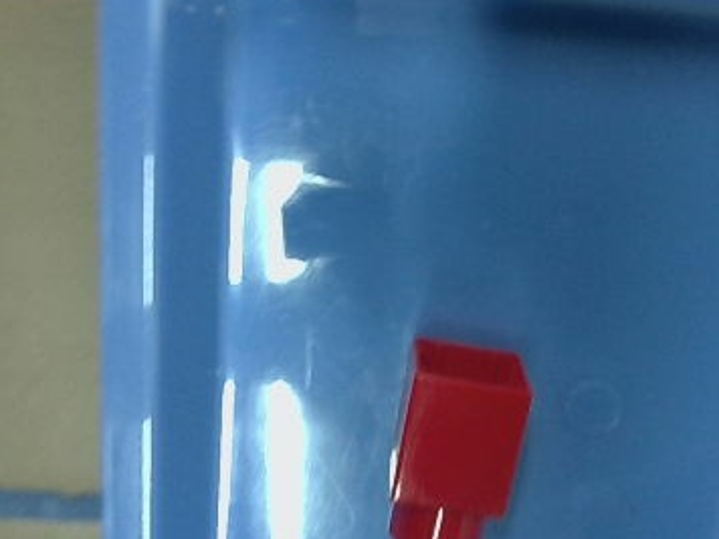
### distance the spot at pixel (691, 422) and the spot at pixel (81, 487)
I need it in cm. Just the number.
17.8

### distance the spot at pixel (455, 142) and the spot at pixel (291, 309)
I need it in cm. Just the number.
6.5

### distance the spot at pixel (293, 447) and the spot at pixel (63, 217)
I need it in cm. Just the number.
9.0

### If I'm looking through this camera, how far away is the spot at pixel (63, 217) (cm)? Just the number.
25.9

